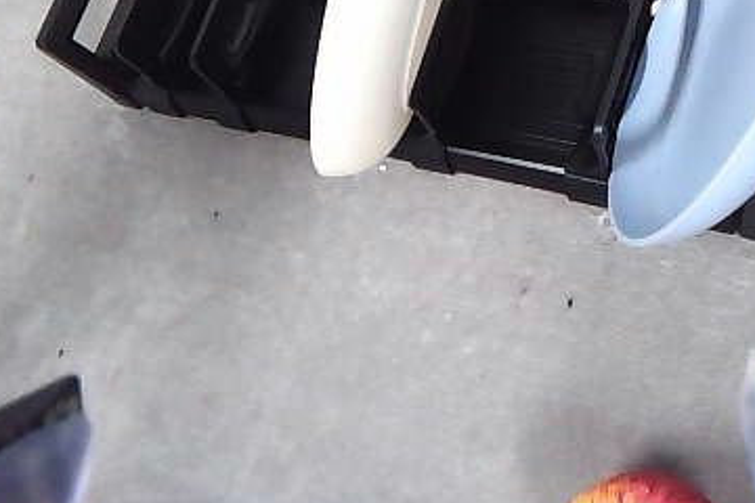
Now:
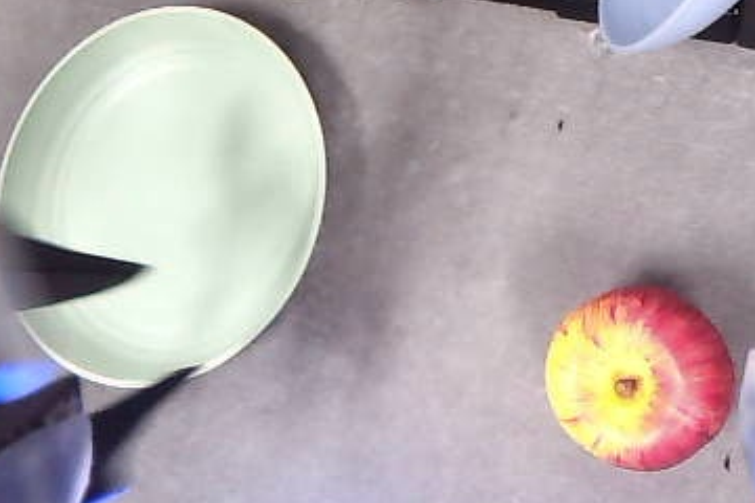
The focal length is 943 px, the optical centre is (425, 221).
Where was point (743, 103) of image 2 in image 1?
[746, 291]
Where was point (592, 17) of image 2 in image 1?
[602, 203]
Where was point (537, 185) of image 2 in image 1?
[547, 361]
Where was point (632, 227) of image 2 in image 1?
[639, 407]
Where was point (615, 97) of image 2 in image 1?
[623, 279]
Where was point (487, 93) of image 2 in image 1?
[500, 268]
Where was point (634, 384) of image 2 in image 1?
out of view
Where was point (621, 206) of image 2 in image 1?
[629, 386]
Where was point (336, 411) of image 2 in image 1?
out of view
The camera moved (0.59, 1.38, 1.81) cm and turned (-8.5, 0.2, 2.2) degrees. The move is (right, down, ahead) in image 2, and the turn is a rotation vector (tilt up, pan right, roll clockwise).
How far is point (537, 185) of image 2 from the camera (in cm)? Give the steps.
Same point in image 1: (547, 361)
Lens distortion: small
Corrected for the turn = (547, 361) rotated by (8.5, -0.2, -2.2) degrees = (545, 215)
Disparity in y = 215 − 185 = 30 px
Pixels from centre = 215 − 221 = -6 px
Depth = (focal length × move down − pixels from centre × move ahead) / disparity = (943 × 1.38 − (-6) × 1.81) / 30 = (1301.34 − (-10.86)) / 30 = 1312.2 / 30 = 43.7 cm
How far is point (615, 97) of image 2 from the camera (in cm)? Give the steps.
Same point in image 1: (623, 279)
Lens distortion: small
Corrected for the turn = (623, 279) rotated by (8.5, -0.2, -2.2) degrees = (619, 131)
Disparity in y = 131 − 97 = 34 px
Pixels from centre = 131 − 221 = -90 px
Depth = (focal length × move down − pixels from centre × move ahead) / disparity = (943 × 1.38 − (-90) × 1.81) / 34 = (1301.34 − (-162.9)) / 34 = 1464.24 / 34 = 43.1 cm
